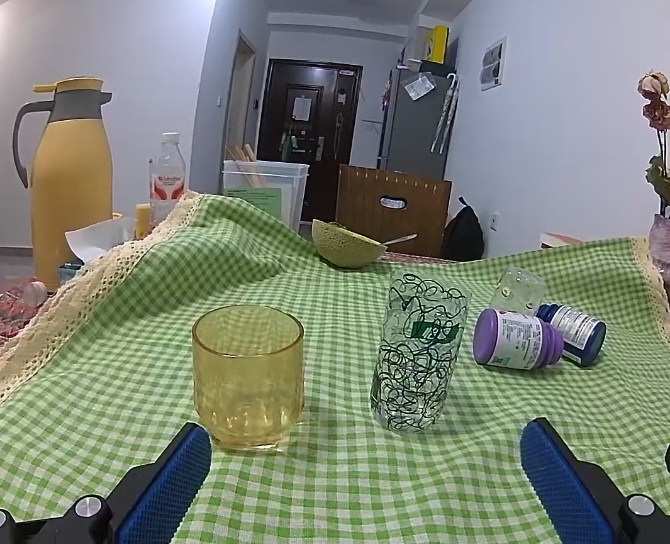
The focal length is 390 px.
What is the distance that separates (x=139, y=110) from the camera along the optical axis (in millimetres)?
2468

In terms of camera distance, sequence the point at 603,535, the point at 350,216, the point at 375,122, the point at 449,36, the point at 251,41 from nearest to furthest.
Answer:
the point at 603,535
the point at 350,216
the point at 449,36
the point at 251,41
the point at 375,122

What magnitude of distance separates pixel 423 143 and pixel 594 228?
2174mm

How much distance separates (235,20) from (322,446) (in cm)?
368.6

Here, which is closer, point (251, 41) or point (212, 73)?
point (212, 73)

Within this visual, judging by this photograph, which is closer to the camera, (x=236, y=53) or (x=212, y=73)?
(x=212, y=73)

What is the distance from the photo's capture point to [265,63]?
14.361ft

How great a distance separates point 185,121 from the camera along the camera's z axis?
8.361ft

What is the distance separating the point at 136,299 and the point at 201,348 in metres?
0.243

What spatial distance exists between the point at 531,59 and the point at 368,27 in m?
3.111

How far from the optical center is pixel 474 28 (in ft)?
8.281

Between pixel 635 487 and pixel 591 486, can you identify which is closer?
pixel 591 486

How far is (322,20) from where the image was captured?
3.991 meters

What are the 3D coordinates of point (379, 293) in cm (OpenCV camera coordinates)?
(6.7, 3.2, 57.9)

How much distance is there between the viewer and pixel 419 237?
1309 mm

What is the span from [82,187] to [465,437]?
21.63 inches

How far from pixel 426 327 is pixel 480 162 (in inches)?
94.24

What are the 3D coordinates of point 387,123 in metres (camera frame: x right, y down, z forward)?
(0.420, -1.265, 3.094)

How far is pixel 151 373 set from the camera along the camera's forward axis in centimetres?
32.1

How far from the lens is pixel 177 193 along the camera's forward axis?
63.3 centimetres

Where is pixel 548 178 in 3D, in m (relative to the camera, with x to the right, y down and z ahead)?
(0.927, -0.435, 1.488)

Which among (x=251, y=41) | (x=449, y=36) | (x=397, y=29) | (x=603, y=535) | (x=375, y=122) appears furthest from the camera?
(x=375, y=122)

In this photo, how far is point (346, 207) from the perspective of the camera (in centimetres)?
131.1
